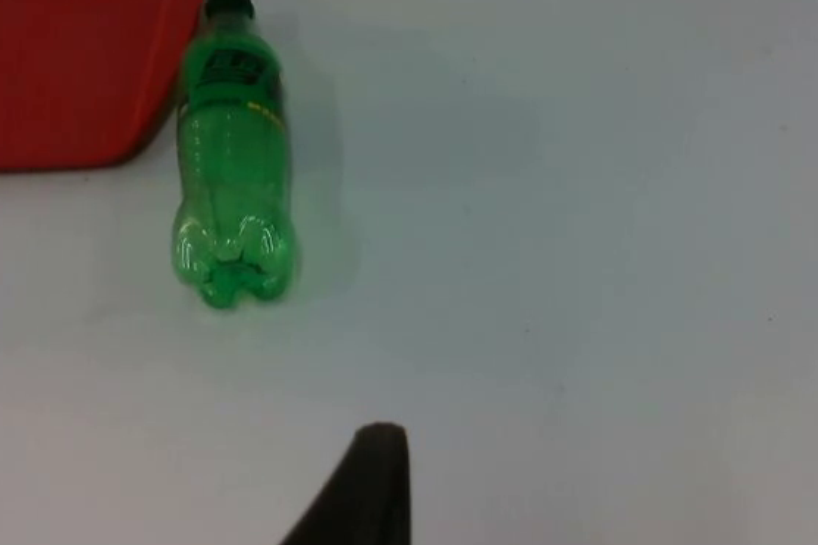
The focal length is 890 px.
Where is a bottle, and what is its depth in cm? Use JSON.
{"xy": [232, 229], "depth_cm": 44.8}
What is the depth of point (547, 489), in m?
0.408
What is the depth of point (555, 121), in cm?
56.2
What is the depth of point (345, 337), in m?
0.462
